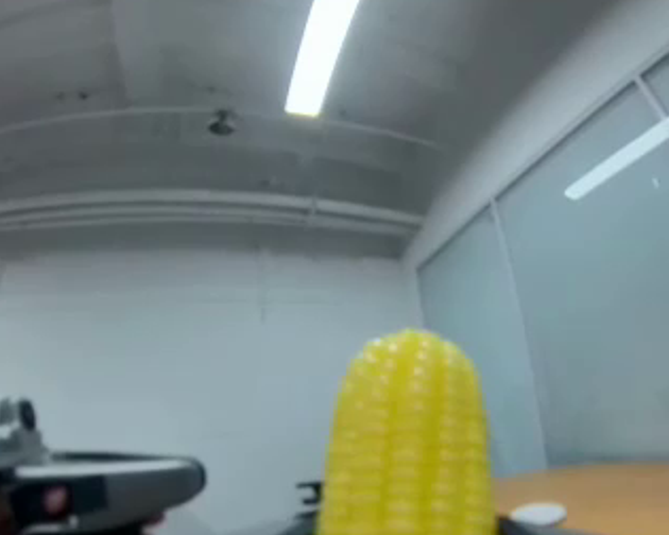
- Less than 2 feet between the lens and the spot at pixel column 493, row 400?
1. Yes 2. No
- 2. No
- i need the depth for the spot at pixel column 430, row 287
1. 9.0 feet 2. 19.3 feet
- 1. 9.0 feet
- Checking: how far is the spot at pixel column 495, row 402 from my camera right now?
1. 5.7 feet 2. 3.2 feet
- 1. 5.7 feet
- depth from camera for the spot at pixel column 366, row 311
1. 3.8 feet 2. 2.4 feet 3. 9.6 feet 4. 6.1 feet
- 3. 9.6 feet
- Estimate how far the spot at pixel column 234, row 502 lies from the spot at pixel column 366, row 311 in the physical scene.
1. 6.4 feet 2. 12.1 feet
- 1. 6.4 feet
